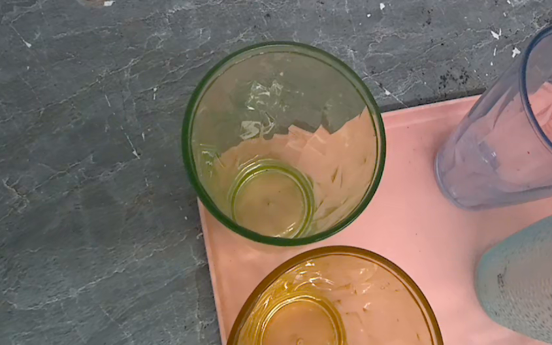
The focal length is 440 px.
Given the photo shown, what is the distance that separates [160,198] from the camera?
319mm

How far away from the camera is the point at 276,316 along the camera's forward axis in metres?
0.30

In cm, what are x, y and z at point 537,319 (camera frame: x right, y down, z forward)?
(14.8, 7.9, 22.9)

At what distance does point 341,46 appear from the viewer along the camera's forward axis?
1.172 ft

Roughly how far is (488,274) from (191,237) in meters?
0.20

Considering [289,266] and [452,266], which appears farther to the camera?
[452,266]

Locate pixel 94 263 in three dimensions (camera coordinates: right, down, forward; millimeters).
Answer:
(-109, 52, 306)

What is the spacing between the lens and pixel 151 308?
301 mm

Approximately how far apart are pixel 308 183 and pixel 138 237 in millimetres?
115

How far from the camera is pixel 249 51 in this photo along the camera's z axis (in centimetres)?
19.0

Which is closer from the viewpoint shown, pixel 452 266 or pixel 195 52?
pixel 452 266

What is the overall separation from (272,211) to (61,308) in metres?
0.14

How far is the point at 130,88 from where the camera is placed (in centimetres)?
33.7

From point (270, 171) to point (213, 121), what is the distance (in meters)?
0.12

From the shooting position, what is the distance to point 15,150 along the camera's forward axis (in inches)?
12.66

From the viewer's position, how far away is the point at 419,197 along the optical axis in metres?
0.33

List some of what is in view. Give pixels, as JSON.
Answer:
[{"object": "yellow-green glass", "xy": [283, 144]}]
